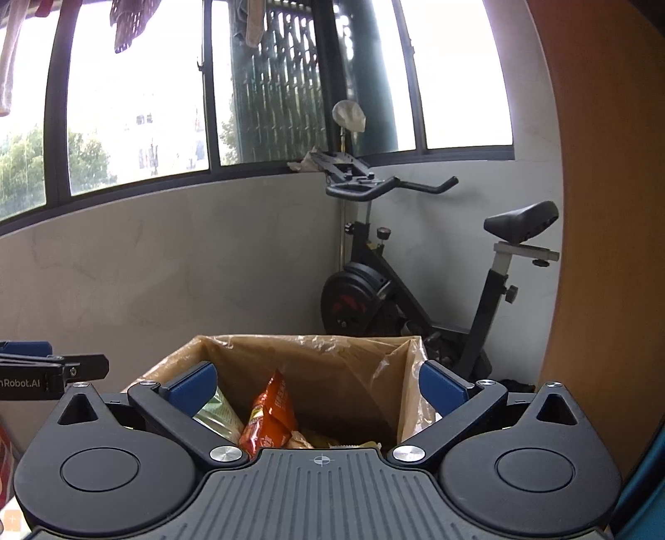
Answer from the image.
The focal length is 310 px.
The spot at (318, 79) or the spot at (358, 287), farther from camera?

The spot at (318, 79)

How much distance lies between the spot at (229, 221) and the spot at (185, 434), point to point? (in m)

Approx. 1.268 metres

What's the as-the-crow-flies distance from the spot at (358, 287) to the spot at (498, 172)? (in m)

Approx. 0.714 metres

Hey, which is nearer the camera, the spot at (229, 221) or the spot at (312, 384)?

The spot at (312, 384)

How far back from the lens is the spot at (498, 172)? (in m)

Approx. 0.929 metres

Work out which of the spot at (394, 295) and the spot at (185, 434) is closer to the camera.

The spot at (185, 434)

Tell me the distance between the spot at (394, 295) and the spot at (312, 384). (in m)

Approx. 0.849 metres

